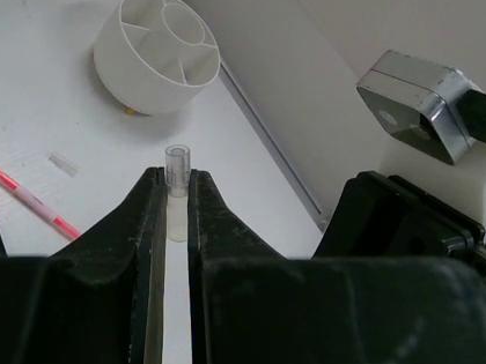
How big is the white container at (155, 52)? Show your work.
True span ~ 14.7 cm
Opposite edges: (113, 94), (194, 12)
Apparent span = sqrt((194 - 113)**2 + (94 - 12)**2) = 115 px
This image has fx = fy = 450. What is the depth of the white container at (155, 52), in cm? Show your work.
Distance from the camera = focal length * true span / apparent span = 450 * 14.7 / 115 = 57.5 cm
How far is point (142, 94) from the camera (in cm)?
54.3
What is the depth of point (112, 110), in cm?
57.2
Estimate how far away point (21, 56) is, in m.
0.527
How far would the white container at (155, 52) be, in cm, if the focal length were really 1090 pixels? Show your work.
Distance from the camera = focal length * true span / apparent span = 1090 * 14.7 / 115 = 139.3 cm
